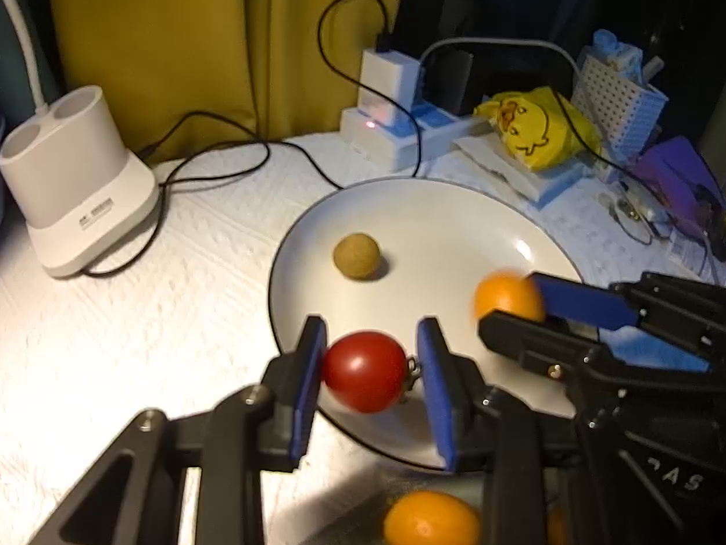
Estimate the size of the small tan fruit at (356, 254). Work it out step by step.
Actual size ≈ 2.5 cm
Opposite edges: (341, 239), (374, 273)
Apparent size = √((374 - 341)² + (273 - 239)²) = 47 px
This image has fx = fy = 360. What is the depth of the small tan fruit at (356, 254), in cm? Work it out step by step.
Depth = focal length × actual size / apparent size = 360 × 2.5 / 47 = 19.1 cm
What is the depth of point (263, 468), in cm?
6.6
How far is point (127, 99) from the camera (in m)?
0.203
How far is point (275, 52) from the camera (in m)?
0.238
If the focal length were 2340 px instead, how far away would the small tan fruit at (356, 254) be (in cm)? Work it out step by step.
Depth = focal length × actual size / apparent size = 2340 × 2.5 / 47 = 124.5 cm
